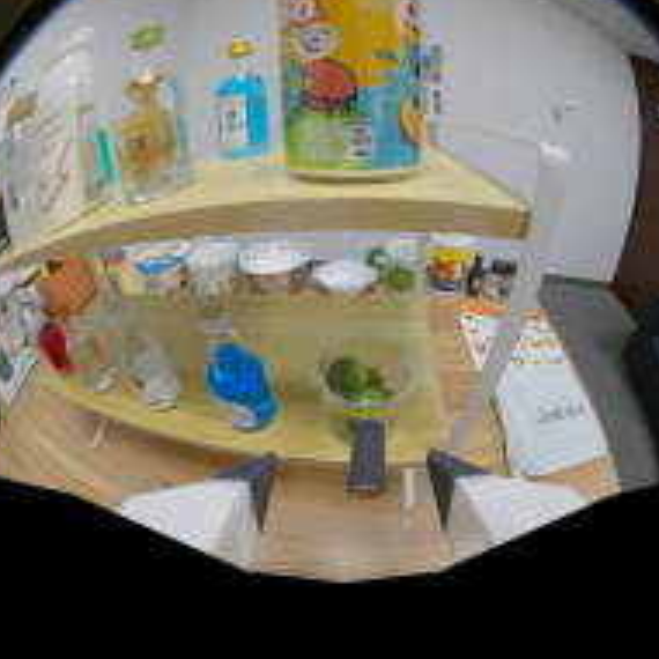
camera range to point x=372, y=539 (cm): 27.0
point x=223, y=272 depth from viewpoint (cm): 58.4
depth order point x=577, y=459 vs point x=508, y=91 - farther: point x=508, y=91
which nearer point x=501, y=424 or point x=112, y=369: point x=112, y=369
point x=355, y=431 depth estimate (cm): 16.9
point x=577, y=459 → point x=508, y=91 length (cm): 201.1
